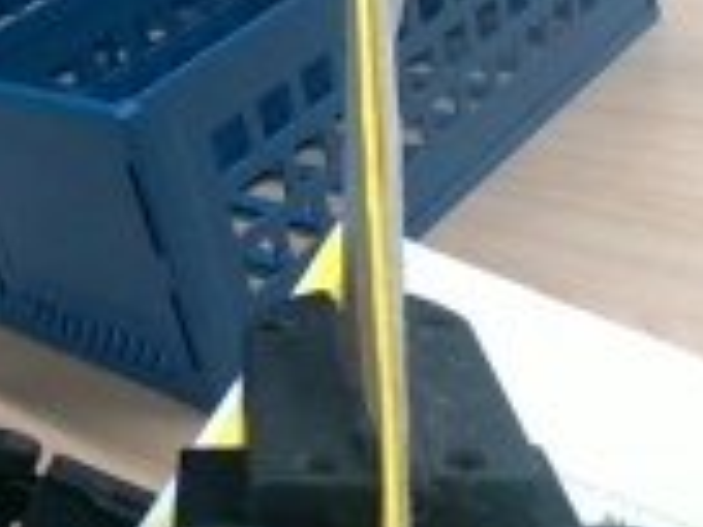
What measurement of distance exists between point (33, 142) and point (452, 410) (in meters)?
0.208

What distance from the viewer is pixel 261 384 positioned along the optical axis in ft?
0.305

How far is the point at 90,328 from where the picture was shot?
31.0 cm

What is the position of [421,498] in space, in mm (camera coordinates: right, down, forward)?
(5, 16, 78)

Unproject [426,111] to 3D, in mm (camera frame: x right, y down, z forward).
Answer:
(21, -44, 335)

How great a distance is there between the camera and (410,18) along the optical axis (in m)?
0.318

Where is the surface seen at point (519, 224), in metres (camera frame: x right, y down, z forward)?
(0.049, -0.011, 0.341)

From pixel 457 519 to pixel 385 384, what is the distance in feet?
0.038

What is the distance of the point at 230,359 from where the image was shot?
288mm

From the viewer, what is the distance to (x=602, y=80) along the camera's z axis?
40.9 centimetres

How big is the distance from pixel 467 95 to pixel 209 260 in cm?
11.5

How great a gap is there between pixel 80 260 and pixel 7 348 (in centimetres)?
6.2

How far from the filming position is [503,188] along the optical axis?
0.361 metres

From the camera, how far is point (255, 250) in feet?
0.963

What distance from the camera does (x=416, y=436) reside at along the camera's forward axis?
84 mm

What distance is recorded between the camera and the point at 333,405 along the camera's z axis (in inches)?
3.51
